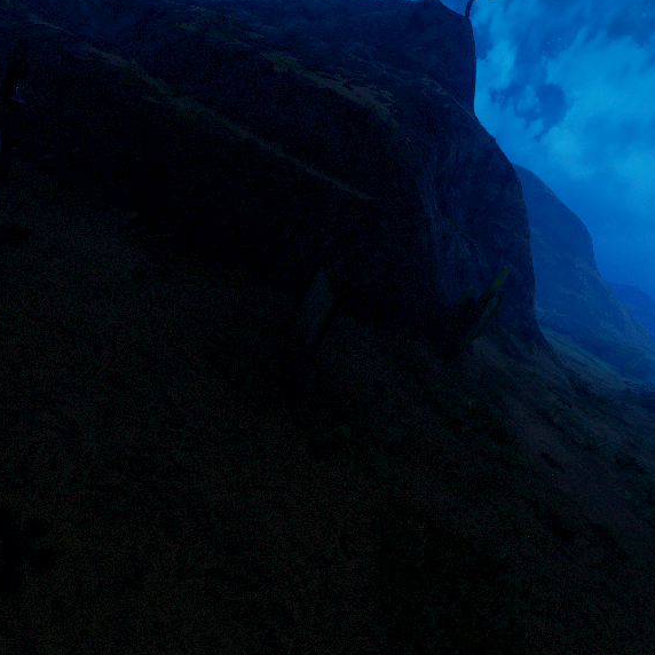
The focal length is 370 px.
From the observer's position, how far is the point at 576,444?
42.3ft

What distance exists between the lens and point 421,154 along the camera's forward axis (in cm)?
1936

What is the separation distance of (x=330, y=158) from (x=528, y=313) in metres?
22.8

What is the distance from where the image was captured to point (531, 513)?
7.31 metres

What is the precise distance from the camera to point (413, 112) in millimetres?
21256

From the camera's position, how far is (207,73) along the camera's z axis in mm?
15998

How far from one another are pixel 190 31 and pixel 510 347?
24.1m

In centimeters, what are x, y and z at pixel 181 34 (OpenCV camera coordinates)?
(-673, -1354, 1737)

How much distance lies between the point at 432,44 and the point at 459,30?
2.84 m

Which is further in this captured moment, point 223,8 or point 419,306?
point 223,8

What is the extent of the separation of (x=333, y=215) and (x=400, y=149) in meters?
5.90

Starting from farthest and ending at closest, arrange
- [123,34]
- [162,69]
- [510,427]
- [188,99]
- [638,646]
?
1. [123,34]
2. [162,69]
3. [188,99]
4. [510,427]
5. [638,646]

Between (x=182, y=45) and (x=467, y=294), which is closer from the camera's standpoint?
(x=467, y=294)

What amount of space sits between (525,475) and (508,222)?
86.3ft

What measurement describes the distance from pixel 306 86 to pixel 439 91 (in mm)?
15794

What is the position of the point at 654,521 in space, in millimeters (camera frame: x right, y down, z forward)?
(9161, 5429, 10002)

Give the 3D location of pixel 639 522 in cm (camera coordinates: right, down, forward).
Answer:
(824, 514, 943)

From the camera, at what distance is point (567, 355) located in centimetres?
4177

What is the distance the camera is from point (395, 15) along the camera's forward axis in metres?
31.9

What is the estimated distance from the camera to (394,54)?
28572mm

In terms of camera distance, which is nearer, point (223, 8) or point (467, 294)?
point (467, 294)

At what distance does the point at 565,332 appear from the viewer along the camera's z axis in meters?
77.5

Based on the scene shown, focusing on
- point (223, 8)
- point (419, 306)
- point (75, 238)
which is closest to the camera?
point (75, 238)
